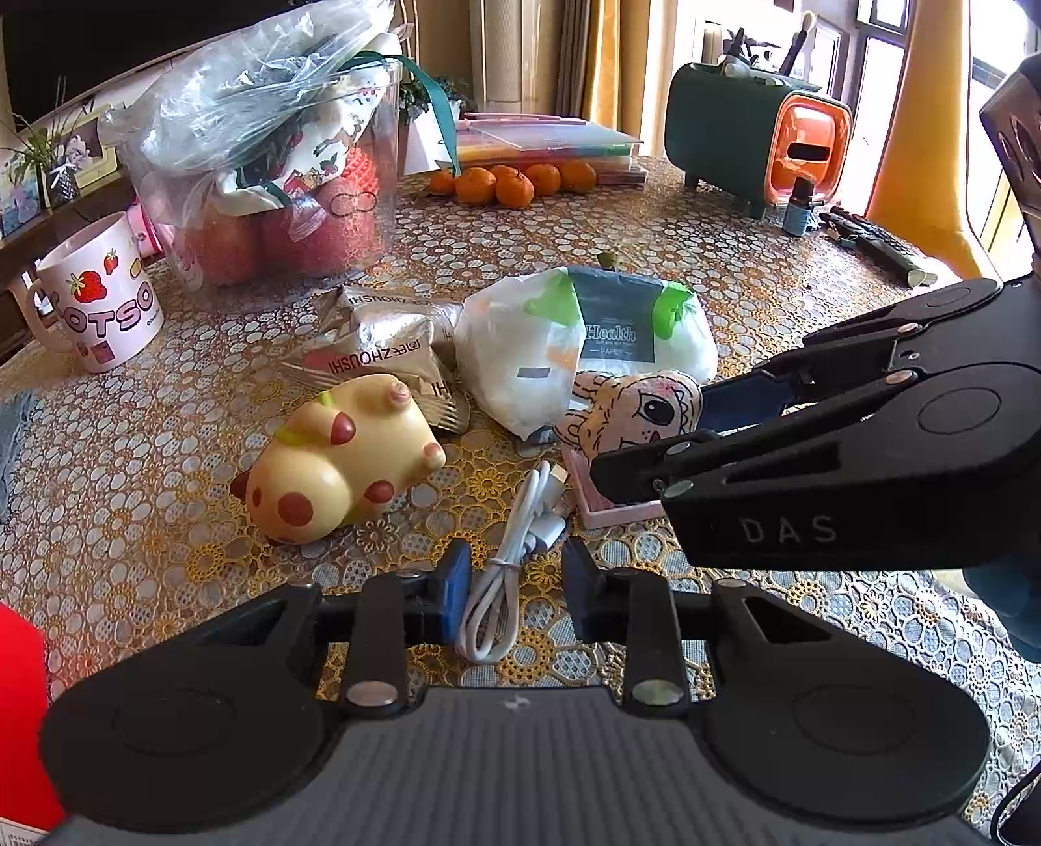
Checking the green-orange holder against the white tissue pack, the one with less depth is the white tissue pack.
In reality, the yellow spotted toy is 4.7 centimeters wide.
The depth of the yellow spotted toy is 15.5 centimeters.
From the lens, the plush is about 17.3 centimeters away.
